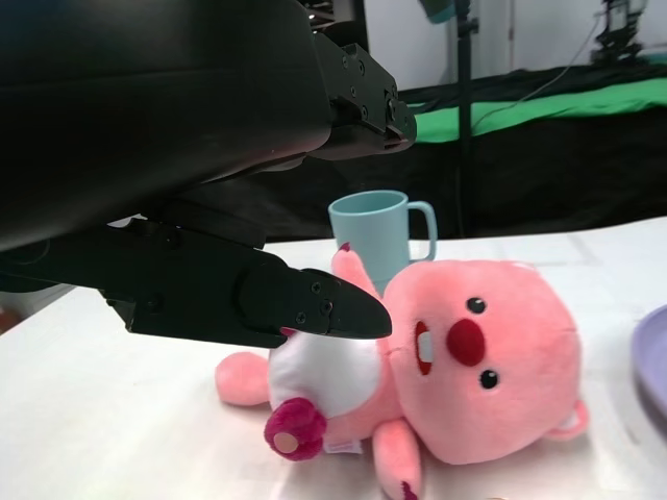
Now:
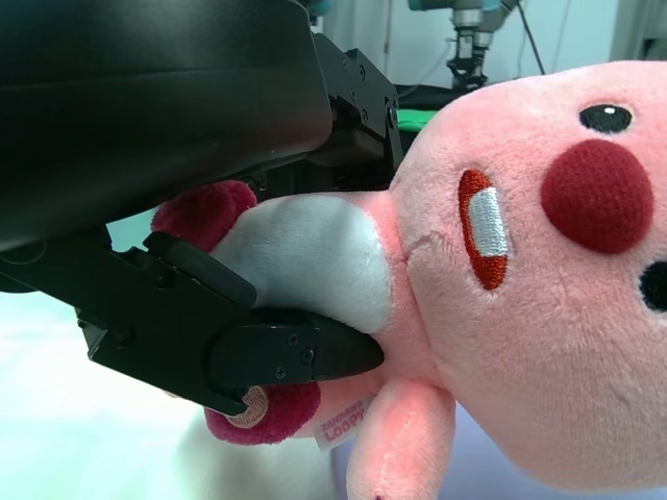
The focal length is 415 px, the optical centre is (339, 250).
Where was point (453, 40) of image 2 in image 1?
[603, 13]
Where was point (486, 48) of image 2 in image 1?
[639, 13]
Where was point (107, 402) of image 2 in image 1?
hidden
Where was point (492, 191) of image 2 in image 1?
moved
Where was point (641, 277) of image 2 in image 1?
moved
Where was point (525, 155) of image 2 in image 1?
moved
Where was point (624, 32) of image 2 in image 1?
out of view
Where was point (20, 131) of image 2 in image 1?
on the gripper
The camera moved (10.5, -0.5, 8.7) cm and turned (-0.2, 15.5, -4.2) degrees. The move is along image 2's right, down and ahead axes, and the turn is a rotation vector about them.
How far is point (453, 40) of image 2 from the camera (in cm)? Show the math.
Same point in image 1: (603, 13)
Lens distortion: small
Without the rotation = (603, 13) rotated by (0.2, -15.5, 4.2) degrees = (480, 54)
Parallax in x = 480 - 453 = 27 px
Pixels from centre = 480 - 339 = 141 px
Depth = (focal length * move right - pixels from centre * move ahead) / parallax = (415 * 10.5 - 141 * 8.7) / 27 = (4357.5 - 1226.7) / 27 = 3130.8 / 27 = 116.0 cm
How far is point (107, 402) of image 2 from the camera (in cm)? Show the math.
Same point in image 1: hidden, so can't triangulate
Estimated depth ~ 25.1 cm
